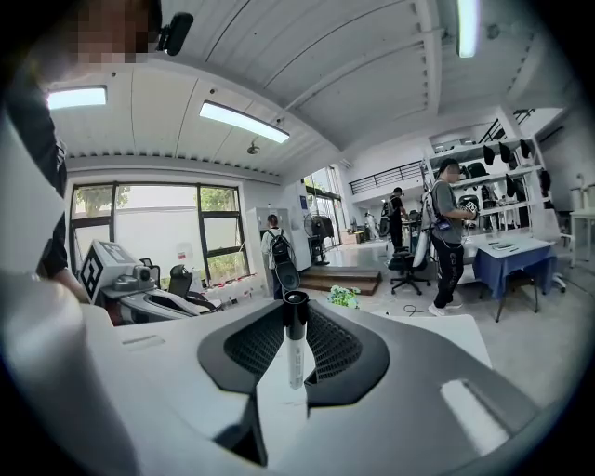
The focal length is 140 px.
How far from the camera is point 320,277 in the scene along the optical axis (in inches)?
114.14

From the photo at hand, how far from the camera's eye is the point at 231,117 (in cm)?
118.8

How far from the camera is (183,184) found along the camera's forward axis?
232.9 centimetres

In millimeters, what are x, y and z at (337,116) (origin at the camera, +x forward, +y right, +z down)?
(1798, 623, -1860)

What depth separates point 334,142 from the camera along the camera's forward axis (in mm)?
2357

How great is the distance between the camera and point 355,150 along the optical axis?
2.455 meters

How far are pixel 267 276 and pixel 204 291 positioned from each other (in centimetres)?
120.5

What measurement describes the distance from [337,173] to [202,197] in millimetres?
4668

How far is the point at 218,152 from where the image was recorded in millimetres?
2157

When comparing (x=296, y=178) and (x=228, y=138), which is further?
(x=296, y=178)

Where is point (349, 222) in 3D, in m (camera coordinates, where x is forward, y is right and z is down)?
(5.081, 1.897, -0.419)

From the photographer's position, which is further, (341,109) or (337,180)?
(337,180)

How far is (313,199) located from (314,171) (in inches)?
68.58

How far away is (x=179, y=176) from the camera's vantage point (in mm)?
2071

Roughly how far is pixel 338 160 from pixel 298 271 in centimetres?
273.4

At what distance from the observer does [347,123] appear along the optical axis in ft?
6.407
